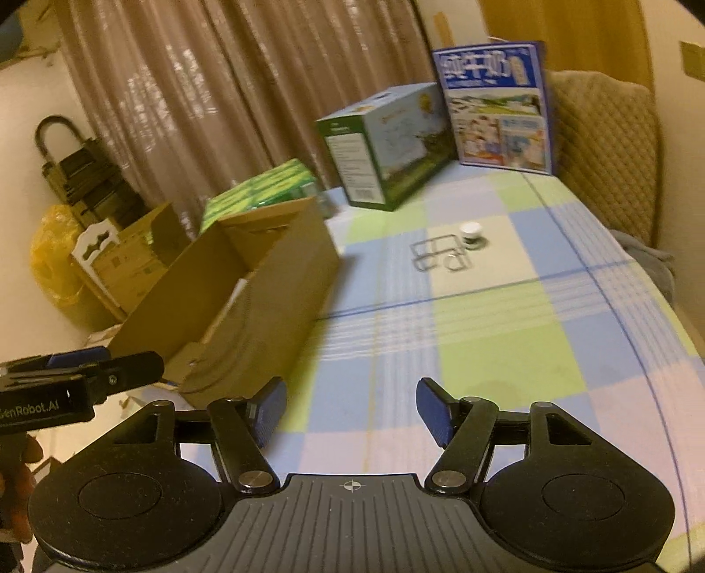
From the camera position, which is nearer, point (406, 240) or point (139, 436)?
point (139, 436)

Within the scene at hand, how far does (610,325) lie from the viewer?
290mm

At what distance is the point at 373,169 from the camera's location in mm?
569

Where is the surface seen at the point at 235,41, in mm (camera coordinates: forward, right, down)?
(1060, -522, -1183)

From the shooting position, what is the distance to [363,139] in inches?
20.97

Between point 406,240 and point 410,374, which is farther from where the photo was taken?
point 406,240

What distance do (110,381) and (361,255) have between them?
0.457 m

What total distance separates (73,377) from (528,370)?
14.33 inches

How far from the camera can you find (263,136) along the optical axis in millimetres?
1395

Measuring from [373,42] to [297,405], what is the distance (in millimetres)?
1466

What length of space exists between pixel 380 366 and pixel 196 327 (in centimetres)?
32.5

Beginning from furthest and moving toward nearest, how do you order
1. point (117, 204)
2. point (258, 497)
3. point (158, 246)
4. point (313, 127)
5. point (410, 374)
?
point (117, 204) → point (313, 127) → point (158, 246) → point (410, 374) → point (258, 497)

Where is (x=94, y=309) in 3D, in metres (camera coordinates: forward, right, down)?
(1.314, -1.324, 0.025)

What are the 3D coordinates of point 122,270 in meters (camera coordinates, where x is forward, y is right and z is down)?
(1.140, -0.967, -0.144)

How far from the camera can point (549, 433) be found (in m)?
0.072

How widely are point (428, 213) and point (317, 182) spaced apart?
23.3 centimetres

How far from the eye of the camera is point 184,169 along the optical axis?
1.553 metres

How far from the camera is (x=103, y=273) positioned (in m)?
1.149

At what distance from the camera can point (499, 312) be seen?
0.369 meters

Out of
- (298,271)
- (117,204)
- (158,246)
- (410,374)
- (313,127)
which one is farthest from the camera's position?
(117,204)

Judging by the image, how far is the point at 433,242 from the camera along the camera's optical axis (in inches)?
20.05

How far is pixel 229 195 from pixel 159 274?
0.645 metres
